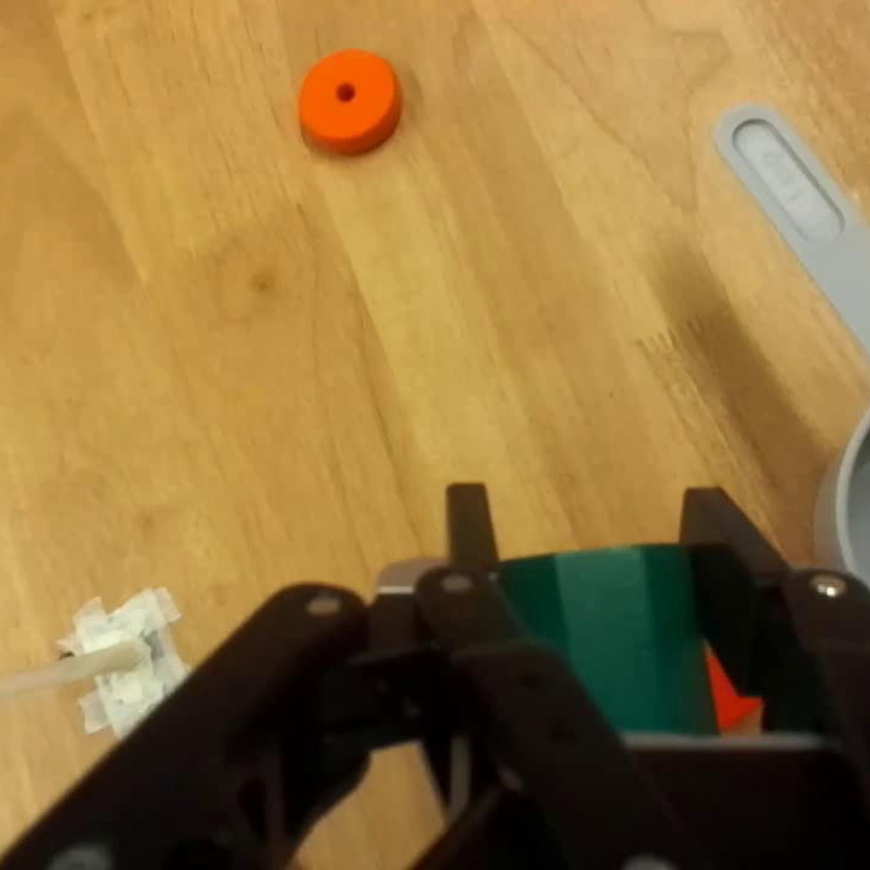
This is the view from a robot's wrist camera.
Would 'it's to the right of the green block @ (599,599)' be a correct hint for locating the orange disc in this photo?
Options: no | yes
no
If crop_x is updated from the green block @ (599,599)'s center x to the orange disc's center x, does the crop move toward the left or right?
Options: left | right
left
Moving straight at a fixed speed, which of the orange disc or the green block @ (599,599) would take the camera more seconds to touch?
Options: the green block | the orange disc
the orange disc
